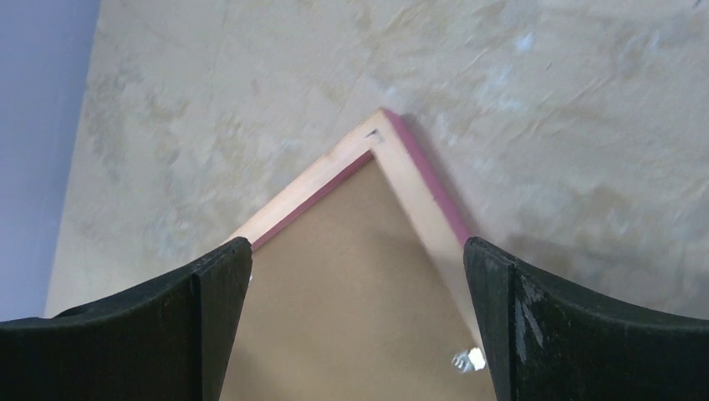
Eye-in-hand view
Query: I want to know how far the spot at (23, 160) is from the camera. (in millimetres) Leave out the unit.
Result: 440
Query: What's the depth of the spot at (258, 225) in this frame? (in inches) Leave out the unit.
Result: 9.4
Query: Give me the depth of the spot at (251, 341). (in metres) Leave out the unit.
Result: 0.258
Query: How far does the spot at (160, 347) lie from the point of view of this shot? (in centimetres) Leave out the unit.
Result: 8.3
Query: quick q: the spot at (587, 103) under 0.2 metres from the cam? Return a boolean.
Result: true
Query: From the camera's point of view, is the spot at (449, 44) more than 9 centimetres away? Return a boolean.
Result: true
